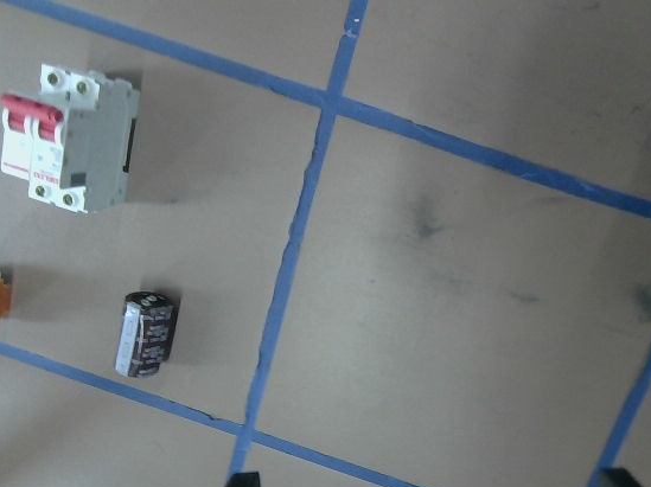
Input: Is the straight-line distance between the gripper's fingertips and the capacitor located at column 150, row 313 at most 20 centimeters?
a. No
b. Yes
Output: a.
Input: Tell me: left or right, which way does the white circuit breaker have to move in this photo to be in line with the gripper?
a. right
b. left
Output: a.
Input: Considering only the image's vertical axis, to reach the capacitor, which way does the white circuit breaker need to move?
a. down
b. up
Output: a.
